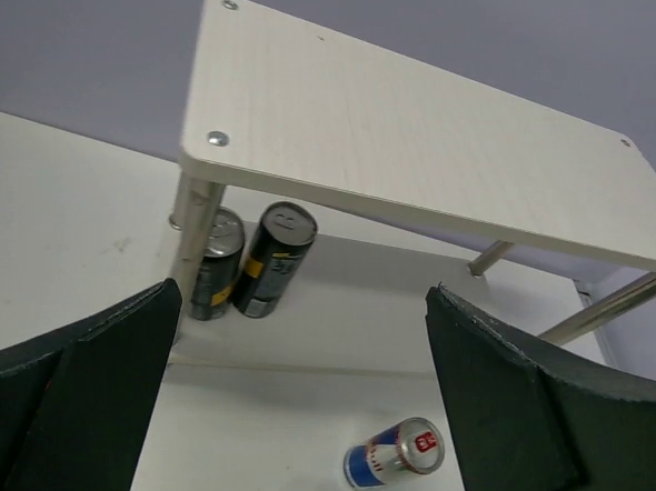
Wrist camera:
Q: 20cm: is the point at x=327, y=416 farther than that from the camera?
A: Yes.
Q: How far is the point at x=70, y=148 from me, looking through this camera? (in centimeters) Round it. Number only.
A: 62
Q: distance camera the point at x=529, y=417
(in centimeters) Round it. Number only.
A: 8
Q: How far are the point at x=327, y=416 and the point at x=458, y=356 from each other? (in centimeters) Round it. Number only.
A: 47
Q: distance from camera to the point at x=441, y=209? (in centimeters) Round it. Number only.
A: 30
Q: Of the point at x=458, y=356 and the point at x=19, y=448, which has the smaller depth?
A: point at x=19, y=448
